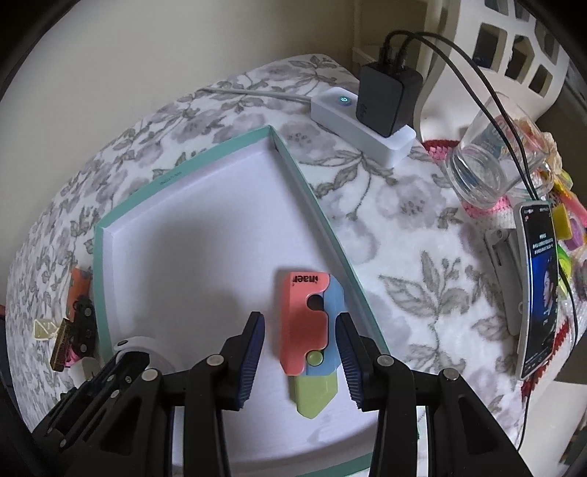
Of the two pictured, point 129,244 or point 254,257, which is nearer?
point 254,257

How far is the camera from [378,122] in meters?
0.167

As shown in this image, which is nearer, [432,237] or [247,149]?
[432,237]

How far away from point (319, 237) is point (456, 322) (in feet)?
0.453

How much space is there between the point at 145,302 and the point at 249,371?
0.526 feet

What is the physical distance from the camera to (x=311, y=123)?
22.8 cm

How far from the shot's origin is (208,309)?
17.2cm

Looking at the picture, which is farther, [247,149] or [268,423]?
[247,149]

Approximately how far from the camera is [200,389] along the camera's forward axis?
6.1cm

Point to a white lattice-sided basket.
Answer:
(514, 40)

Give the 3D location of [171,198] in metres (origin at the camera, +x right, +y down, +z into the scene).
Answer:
(-0.138, -0.066, 0.212)

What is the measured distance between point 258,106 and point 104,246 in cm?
26.1

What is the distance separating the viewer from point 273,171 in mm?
208

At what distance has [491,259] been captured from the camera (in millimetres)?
165

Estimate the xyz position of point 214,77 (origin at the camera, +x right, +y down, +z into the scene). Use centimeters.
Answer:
(-15.4, -33.5, 29.6)

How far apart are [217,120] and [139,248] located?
192 millimetres

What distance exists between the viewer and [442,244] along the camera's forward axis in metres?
0.171

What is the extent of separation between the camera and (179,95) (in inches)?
11.63
